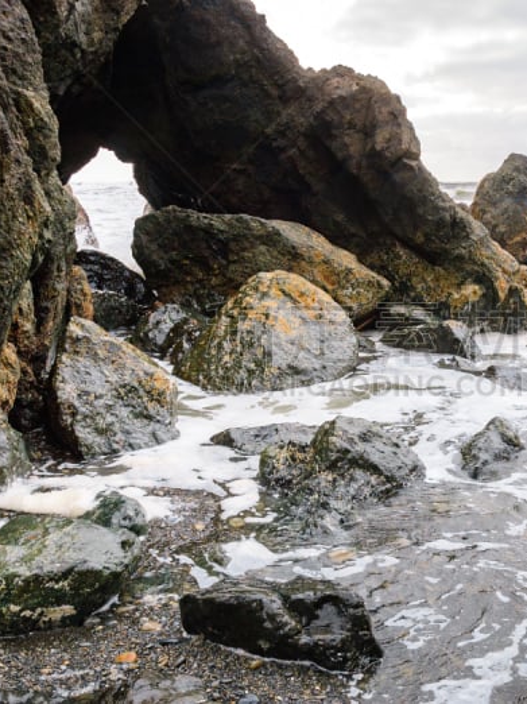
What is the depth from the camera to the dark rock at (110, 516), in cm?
362.3
